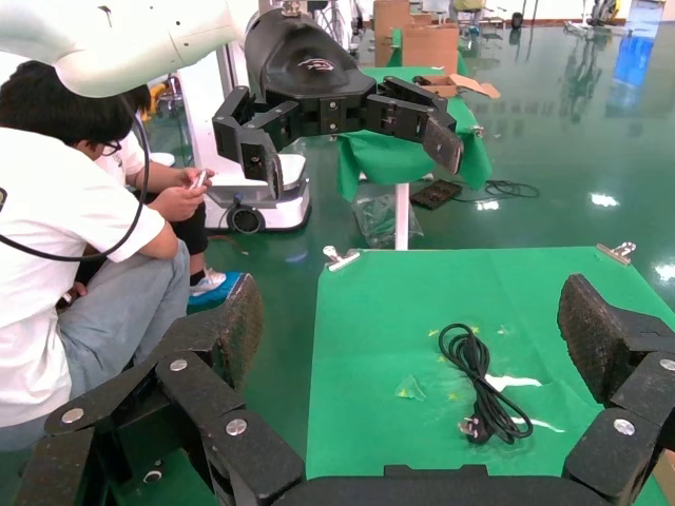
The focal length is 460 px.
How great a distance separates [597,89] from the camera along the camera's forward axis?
387.5 centimetres

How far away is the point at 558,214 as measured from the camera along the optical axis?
7.406 ft

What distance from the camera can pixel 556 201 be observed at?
236.2 centimetres

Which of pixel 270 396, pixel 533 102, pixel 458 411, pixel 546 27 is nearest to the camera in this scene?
pixel 458 411

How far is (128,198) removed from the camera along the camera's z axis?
1003mm

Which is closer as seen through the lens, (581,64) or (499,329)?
(499,329)

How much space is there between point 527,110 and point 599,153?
900mm

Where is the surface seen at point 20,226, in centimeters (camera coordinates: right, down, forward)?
(-56.5, -4.8, 87.3)

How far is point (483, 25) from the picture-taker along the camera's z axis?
5.60 metres

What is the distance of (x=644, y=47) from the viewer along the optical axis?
4.89 m

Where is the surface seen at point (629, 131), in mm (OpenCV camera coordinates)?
(2070, -867, 3083)

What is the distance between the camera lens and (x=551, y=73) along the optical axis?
4283 mm

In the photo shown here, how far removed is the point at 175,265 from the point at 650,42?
5688 mm

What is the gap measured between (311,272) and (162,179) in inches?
36.31

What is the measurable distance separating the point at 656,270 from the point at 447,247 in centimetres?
89.2

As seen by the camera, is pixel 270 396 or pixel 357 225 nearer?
pixel 270 396

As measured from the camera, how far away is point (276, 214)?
2.31 m

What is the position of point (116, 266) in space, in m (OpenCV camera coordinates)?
(-0.514, 0.031, 1.123)

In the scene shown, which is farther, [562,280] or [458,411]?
[562,280]

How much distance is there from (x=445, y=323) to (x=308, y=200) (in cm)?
184.2

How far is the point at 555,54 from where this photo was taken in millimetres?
4793

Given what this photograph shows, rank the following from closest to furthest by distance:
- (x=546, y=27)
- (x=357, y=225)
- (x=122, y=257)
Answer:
(x=122, y=257)
(x=357, y=225)
(x=546, y=27)

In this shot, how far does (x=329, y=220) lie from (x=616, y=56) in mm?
4189
